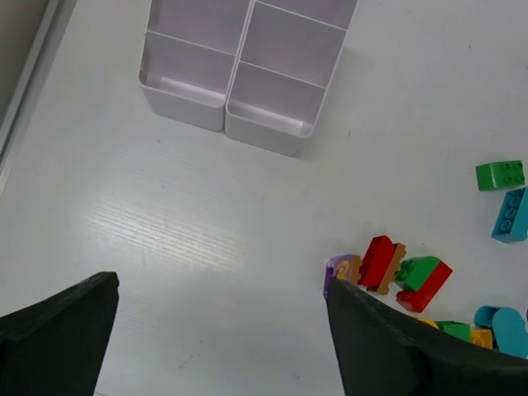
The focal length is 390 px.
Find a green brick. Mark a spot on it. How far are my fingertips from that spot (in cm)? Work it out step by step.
Where the fingertips would meet: at (220, 284), depth ≈ 14.9 cm
Green brick: at (499, 175), depth ≈ 46.9 cm
Ahead = object depth - fingertip depth = 46.9 - 14.9 = 32.0 cm
Right of the fingertips ≈ 32.9 cm
Down from the fingertips ≈ -9.6 cm
Distance = sqrt(ahead^2 + right^2 + down^2) = sqrt(32.0^2 + 32.9^2 + (-9.6)^2) = 46.9 cm
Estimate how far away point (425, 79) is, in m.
0.493
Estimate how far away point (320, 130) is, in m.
0.478
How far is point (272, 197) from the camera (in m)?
0.467
